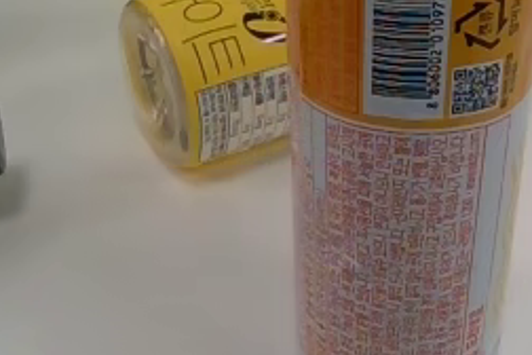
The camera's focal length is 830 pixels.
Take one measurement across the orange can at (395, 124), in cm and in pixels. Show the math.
Physical span ≈ 4.8 cm
Edges: (292, 124), (524, 124)
Span in the image = 524 - 292 = 232 px
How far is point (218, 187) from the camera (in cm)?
29.4
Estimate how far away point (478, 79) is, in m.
0.15
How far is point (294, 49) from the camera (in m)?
0.17
